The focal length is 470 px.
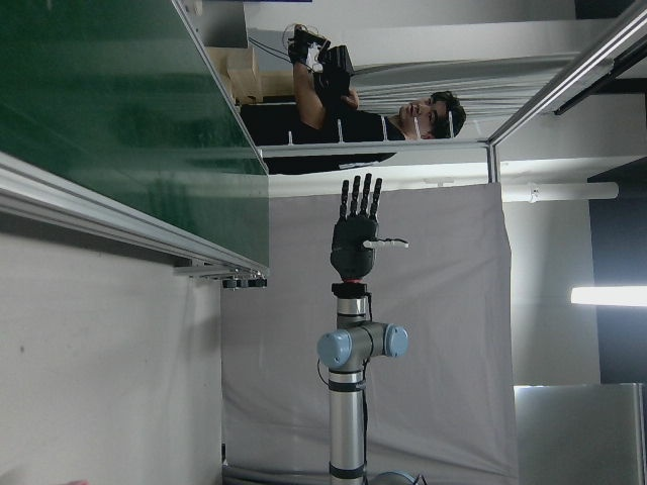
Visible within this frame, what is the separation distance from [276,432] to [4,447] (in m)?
1.064

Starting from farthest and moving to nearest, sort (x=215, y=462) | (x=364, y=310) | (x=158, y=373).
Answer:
(x=215, y=462)
(x=364, y=310)
(x=158, y=373)

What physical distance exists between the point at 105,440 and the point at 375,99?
246.2 centimetres

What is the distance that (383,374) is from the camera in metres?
1.505

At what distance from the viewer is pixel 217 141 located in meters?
0.735

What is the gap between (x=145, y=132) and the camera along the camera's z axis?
1.467 ft

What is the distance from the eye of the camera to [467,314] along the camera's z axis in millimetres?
1516

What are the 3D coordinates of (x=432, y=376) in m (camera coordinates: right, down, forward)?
(0.344, 0.431, 1.497)

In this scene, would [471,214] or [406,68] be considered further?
[406,68]

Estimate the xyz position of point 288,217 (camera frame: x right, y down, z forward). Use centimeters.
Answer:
(-12.2, -8.3, 156.4)

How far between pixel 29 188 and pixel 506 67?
2662 millimetres

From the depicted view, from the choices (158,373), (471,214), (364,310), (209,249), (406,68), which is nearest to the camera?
(209,249)

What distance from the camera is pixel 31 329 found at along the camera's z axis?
575 mm

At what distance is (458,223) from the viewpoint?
5.093 ft

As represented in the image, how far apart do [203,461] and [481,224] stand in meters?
1.111

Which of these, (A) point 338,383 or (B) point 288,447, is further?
(B) point 288,447

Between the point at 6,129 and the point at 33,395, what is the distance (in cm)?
44.7

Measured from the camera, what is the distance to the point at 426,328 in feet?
4.977

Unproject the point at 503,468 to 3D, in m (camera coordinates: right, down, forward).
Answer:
(0.562, 0.710, 1.461)

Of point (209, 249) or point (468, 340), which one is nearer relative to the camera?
point (209, 249)

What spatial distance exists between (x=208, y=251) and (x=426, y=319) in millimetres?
1017

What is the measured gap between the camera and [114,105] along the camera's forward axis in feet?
1.260

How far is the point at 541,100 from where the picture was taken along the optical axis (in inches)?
47.15
